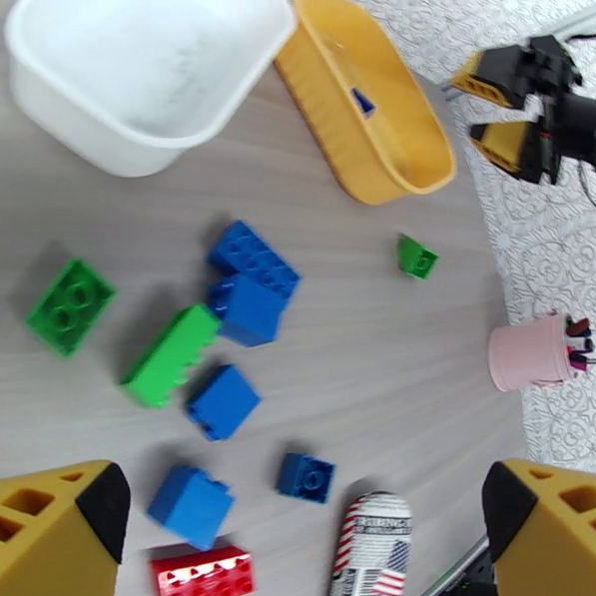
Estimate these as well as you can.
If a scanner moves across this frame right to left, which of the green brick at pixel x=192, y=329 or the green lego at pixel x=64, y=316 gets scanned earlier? The green brick.
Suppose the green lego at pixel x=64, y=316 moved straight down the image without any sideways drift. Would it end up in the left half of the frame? Yes.
